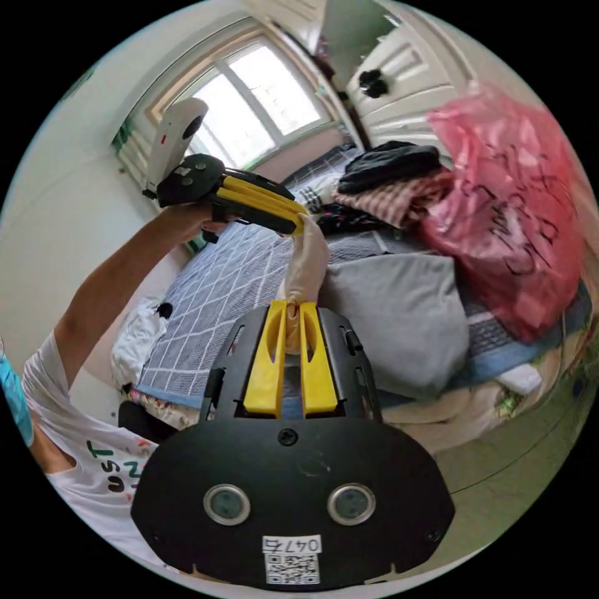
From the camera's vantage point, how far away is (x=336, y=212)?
54.2 centimetres

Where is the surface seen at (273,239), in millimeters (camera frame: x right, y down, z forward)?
(-90, -207, 544)

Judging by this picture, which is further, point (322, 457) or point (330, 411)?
point (330, 411)

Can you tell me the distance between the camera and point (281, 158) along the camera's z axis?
155.9 cm

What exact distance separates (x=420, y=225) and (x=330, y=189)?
34.7cm

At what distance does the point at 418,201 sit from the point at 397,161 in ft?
0.41

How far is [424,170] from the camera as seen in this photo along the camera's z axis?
306mm

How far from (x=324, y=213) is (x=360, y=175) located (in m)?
0.20

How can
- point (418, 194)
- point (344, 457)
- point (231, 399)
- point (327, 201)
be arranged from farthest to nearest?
1. point (327, 201)
2. point (418, 194)
3. point (231, 399)
4. point (344, 457)

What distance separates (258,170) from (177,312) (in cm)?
188.3

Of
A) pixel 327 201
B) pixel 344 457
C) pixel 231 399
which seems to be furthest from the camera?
pixel 327 201

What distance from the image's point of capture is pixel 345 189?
0.45m

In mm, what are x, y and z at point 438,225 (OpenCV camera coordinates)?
(271, -152, 262)

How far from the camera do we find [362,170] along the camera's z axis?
0.39 m

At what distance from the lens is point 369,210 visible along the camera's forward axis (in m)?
0.42

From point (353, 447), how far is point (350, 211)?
0.59 m

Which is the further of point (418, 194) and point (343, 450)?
point (418, 194)

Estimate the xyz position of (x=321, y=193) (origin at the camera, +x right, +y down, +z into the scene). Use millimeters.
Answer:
(72, -399, 567)

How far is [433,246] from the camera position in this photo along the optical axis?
0.954ft

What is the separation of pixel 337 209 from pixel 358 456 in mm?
625

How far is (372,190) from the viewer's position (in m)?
0.41

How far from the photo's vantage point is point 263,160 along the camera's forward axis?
1565 mm

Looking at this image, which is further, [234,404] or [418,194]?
[418,194]
